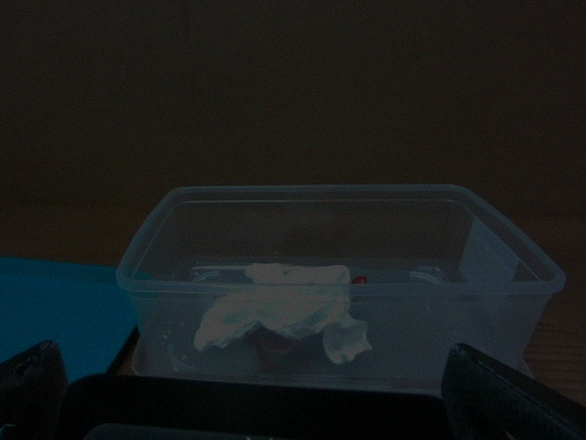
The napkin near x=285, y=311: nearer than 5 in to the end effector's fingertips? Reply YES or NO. NO.
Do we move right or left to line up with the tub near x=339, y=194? Looks like right.
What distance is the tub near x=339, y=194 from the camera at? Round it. 17 in.
